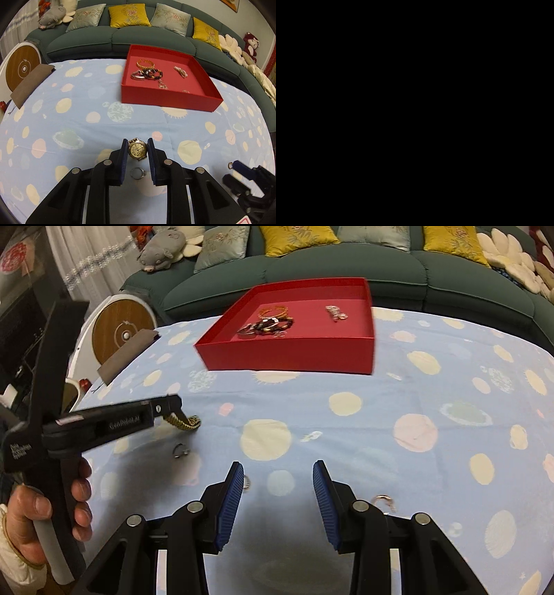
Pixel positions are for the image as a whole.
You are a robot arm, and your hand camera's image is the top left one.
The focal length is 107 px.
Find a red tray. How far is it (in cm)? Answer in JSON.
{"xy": [169, 101], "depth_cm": 21.4}
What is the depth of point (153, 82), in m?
0.272
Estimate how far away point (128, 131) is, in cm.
18.7
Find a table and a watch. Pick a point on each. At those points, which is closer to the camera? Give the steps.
Table: at (68, 96), depth ≈ 21.9 cm
Watch: at (138, 149), depth ≈ 11.7 cm
Depths: 11.7 < 21.9
Closer to the camera: watch
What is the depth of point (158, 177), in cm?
6.7
